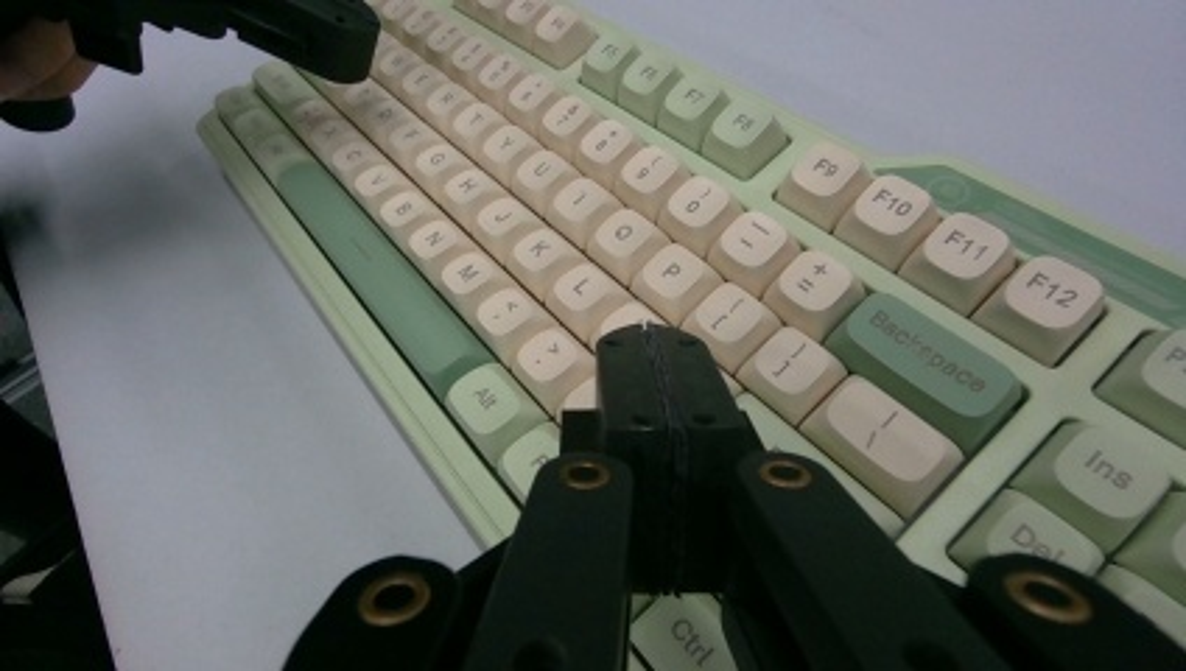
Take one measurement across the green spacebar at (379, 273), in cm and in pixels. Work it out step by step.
Actual size ≈ 1.7 cm
Endpoints: (356, 292), (402, 255)
Size in the image = sqrt((402 - 356)^2 + (292 - 255)^2) = 59 px
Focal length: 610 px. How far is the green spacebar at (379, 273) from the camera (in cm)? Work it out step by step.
Depth = focal length * actual size / size in the image = 610 * 1.7 / 59 = 17.6 cm
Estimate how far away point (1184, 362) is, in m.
0.11
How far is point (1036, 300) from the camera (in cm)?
12.6
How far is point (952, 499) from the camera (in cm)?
12.0
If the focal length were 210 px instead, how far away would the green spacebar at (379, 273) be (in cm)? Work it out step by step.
Depth = focal length * actual size / size in the image = 210 * 1.7 / 59 = 6.1 cm
